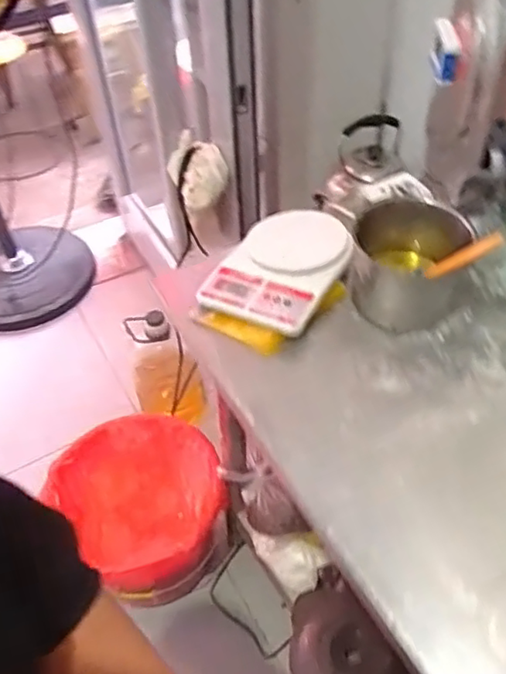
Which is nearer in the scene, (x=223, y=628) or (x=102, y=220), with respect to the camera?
(x=223, y=628)

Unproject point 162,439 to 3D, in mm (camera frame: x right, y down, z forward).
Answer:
(-178, 204, 1265)

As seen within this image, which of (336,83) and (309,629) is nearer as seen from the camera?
(309,629)

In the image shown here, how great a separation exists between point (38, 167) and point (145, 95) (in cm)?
57.6

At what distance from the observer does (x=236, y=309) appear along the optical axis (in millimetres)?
790

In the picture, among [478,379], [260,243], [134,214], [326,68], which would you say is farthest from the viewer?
[134,214]

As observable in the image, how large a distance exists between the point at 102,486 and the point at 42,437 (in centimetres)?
48.9

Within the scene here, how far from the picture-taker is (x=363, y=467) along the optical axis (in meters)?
0.676

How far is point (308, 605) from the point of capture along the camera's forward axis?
104.1 centimetres

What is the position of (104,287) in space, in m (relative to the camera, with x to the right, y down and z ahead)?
(-0.460, -0.157, 1.990)

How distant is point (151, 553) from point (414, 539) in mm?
617

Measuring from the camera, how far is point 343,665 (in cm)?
98.0

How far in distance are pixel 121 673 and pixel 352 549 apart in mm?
270

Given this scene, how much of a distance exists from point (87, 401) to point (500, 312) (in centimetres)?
123.7

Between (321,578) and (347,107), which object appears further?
(347,107)

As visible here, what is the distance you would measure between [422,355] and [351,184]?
750 mm

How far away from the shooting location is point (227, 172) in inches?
39.81

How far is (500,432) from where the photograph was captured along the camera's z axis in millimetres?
668

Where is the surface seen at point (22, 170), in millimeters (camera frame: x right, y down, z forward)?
(-918, -675, 2567)

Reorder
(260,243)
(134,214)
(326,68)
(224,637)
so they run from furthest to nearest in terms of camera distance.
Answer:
1. (134,214)
2. (326,68)
3. (224,637)
4. (260,243)

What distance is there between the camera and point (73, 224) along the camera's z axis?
2271 mm

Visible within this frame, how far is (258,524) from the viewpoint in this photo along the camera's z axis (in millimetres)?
1146

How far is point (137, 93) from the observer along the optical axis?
7.419ft
